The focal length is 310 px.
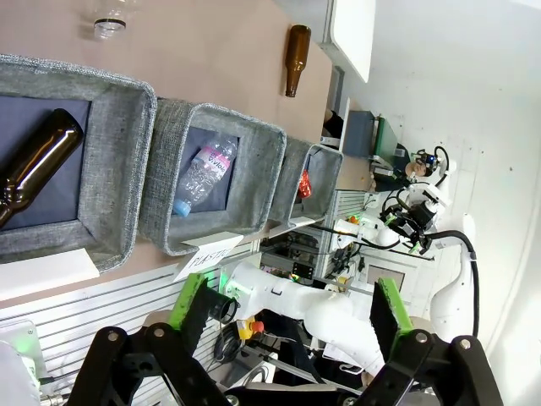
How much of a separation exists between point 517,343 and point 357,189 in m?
2.98

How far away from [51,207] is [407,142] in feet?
12.73

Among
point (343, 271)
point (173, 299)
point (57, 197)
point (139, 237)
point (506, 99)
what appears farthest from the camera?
point (506, 99)

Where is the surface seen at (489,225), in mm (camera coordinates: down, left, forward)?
(223, -2743, 3155)

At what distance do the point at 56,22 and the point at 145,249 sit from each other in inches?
15.28

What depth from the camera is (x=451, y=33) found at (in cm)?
263.8

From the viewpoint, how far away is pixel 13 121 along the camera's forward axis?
25.1 centimetres

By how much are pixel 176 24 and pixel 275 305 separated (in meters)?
0.80

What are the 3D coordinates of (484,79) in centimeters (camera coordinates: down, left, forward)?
(-157.2, -263.8, 289.4)

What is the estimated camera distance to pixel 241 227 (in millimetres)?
647

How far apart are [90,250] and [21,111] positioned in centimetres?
20.1

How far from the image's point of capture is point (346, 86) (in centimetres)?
379.3

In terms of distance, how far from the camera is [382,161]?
2.20 metres

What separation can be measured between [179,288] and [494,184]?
12.543 feet

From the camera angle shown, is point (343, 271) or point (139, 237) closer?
point (139, 237)

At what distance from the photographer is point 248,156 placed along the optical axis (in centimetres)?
64.5

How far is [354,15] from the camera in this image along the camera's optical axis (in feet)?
3.66

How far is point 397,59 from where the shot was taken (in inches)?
130.80

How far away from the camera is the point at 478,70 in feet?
9.30

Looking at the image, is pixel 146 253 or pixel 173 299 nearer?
pixel 146 253

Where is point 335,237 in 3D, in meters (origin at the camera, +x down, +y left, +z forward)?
(0.203, -0.441, 2.064)

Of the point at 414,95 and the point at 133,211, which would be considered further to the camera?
the point at 414,95

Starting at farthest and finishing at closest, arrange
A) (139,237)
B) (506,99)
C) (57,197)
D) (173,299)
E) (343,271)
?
1. (506,99)
2. (343,271)
3. (173,299)
4. (139,237)
5. (57,197)
